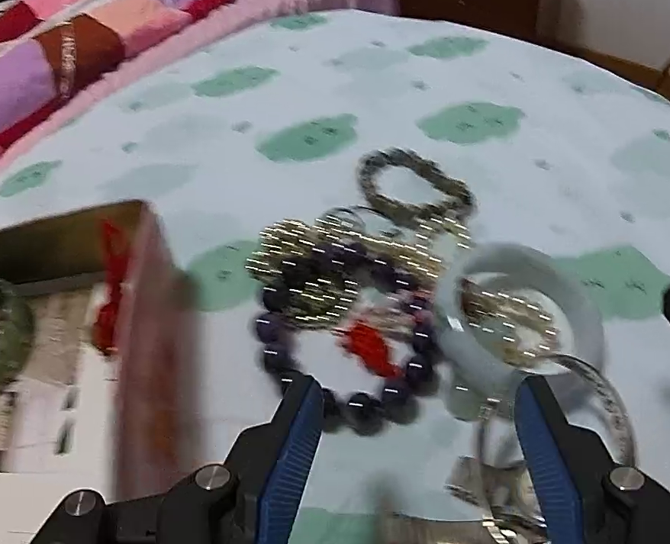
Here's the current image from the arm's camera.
Q1. In this picture, how far from the camera is pixel (522, 293)?
A1. That's 0.198 meters.

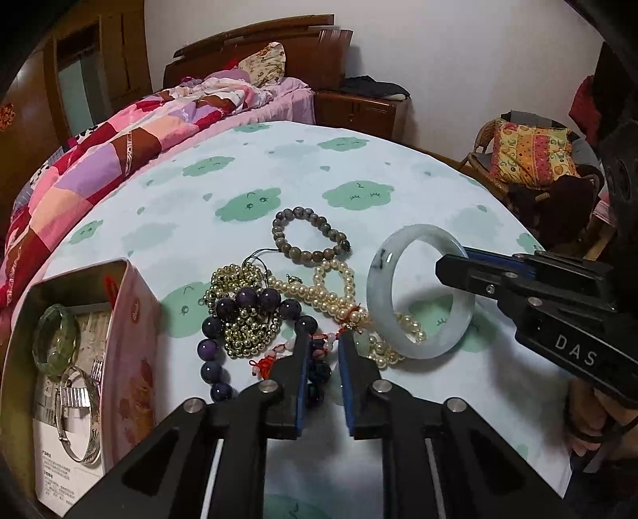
Q2. In this picture, how far from the camera is pixel (142, 397)?
A2. That's 0.100 meters.

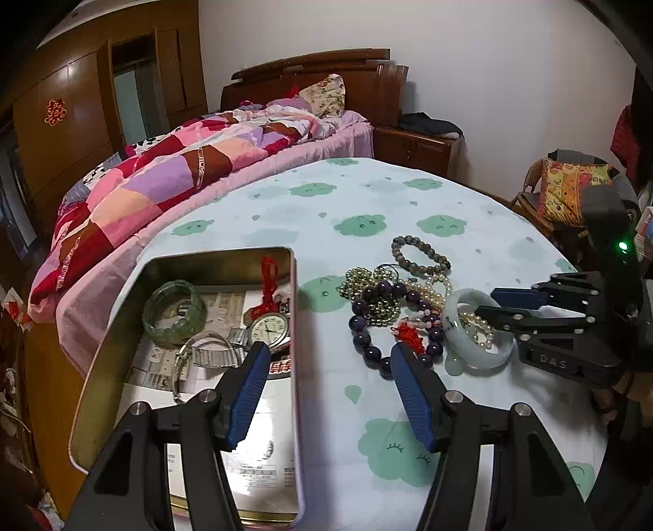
Q3. In this picture, how far from the camera is pixel (200, 166)?
A3. That's 0.779 meters.

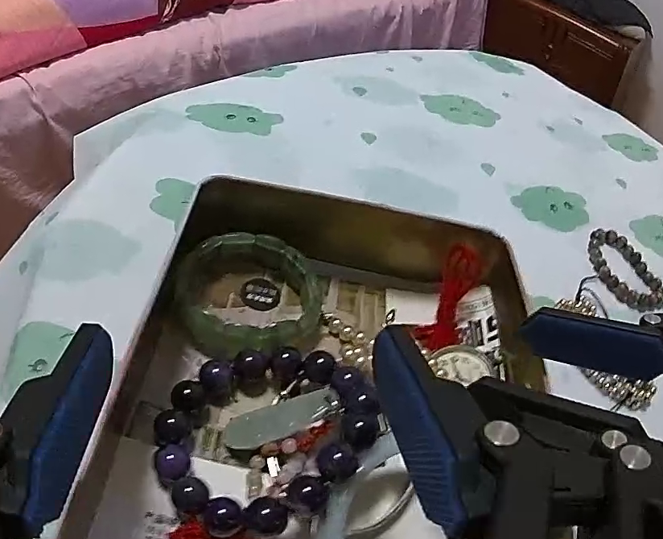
Q4. In this picture, how far from the camera is pixel (426, 249)?
A4. That's 0.240 meters.

